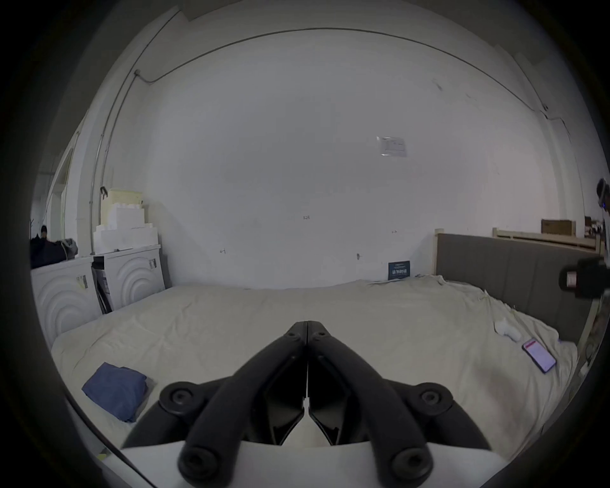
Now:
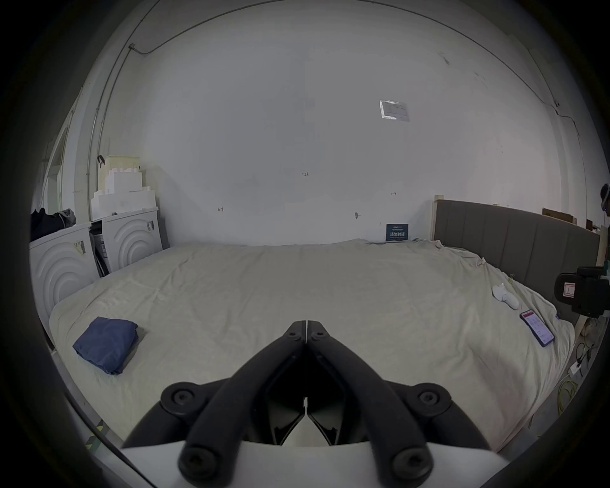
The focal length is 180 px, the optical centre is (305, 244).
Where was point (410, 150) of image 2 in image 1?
[408, 186]
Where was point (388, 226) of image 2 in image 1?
[390, 264]
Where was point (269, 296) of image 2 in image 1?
hidden
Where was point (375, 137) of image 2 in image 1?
[374, 176]
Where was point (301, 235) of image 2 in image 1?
[303, 278]
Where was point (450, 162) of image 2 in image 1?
[449, 193]
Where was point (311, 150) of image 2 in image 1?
[311, 192]
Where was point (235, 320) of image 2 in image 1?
hidden
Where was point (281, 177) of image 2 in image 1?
[282, 221]
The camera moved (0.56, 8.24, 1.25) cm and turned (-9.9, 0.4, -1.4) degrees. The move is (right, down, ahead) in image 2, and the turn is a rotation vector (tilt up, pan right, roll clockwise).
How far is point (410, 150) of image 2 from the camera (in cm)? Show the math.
Same point in image 1: (408, 186)
Lens distortion: too large to triangulate
Depth ≈ 102.6 cm
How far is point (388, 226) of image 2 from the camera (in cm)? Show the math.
Same point in image 1: (390, 264)
Lens distortion: too large to triangulate
Depth ≈ 117.6 cm
